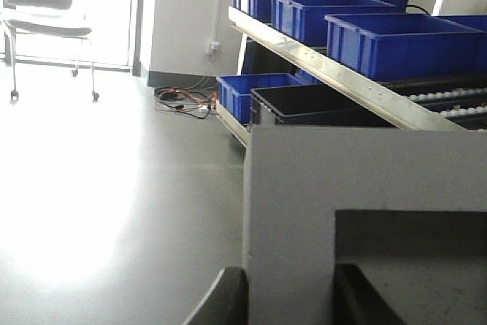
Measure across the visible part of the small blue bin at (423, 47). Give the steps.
True span ≈ 53.0 cm
Opposite edges: (328, 47), (476, 47)
Span in the image = 476 - 328 = 148 px
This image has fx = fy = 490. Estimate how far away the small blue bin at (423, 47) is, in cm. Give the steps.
Depth = focal length × true span / span in the image = 490 × 53.0 / 148 = 175.5 cm
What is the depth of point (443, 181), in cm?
11.2
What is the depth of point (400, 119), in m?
1.526
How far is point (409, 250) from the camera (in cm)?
14.0
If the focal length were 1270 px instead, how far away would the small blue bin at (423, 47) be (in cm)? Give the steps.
Depth = focal length × true span / span in the image = 1270 × 53.0 / 148 = 454.8 cm
